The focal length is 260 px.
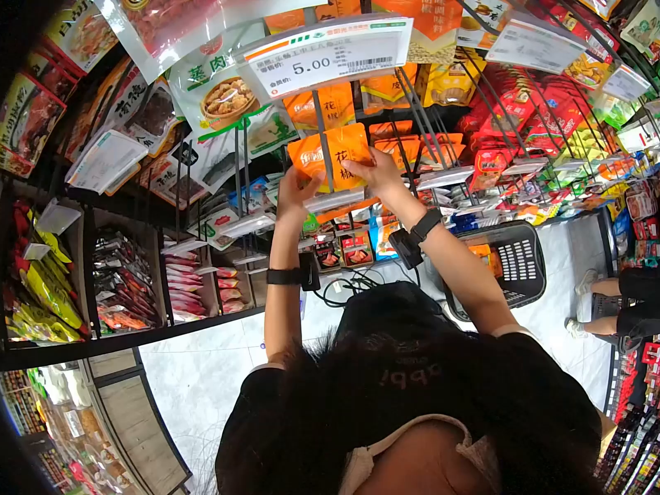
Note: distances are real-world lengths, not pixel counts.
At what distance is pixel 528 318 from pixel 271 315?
5.346 ft

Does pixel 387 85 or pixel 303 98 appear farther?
pixel 387 85

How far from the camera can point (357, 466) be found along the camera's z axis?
0.398ft

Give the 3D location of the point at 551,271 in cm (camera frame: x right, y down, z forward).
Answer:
(145.5, 15.5, 120.5)

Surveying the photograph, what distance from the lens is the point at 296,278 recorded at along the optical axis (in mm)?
406

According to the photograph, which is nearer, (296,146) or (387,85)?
(296,146)

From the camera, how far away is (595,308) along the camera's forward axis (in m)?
1.020

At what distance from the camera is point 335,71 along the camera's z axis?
0.117m

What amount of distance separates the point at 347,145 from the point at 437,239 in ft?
0.700

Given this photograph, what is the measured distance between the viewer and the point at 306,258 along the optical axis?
42.8cm

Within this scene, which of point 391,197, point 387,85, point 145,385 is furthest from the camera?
point 145,385

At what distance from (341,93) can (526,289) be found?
1163 millimetres

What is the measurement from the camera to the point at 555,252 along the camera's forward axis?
3.962 feet

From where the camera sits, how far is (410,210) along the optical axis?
377 mm

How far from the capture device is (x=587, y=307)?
108.7 centimetres

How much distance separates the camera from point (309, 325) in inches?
56.08

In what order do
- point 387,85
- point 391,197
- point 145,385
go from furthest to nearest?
point 145,385
point 387,85
point 391,197

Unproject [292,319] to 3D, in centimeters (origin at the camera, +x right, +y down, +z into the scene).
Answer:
(-6.2, 11.5, 39.6)

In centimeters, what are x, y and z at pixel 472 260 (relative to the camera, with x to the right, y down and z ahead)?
(20.6, 1.8, 32.6)

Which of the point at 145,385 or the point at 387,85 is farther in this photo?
the point at 145,385

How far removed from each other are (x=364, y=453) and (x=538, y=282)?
3.911 ft

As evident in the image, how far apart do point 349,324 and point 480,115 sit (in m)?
0.594

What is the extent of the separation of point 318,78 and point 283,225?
282 millimetres
